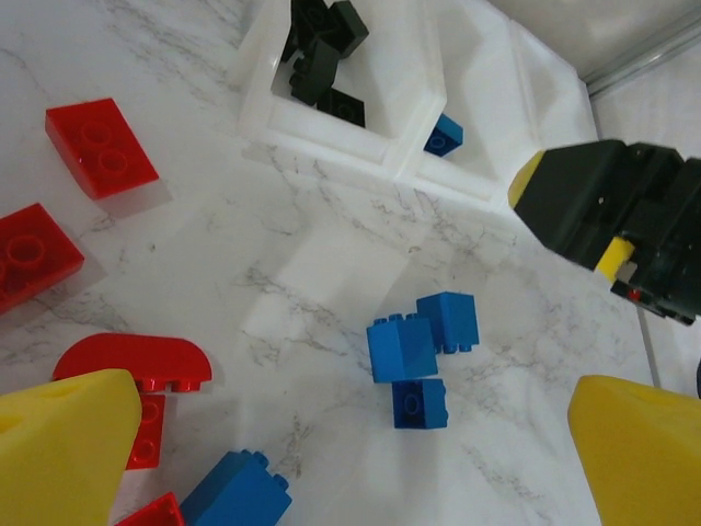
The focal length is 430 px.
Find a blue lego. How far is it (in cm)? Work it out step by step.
Position in the image: (237, 493)
Opposite edges: (196, 487), (287, 487)
Size in pixels = 287 - 196 = 91 px
True size: about 4.4 cm
Distance from the camera = focal length * true size / size in pixels = 430 * 4.4 / 91 = 20.8 cm
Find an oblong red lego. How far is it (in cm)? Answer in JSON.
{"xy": [159, 361], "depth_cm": 19.1}
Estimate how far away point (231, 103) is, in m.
0.290
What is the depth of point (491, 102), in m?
0.395
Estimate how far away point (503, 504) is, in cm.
33.3
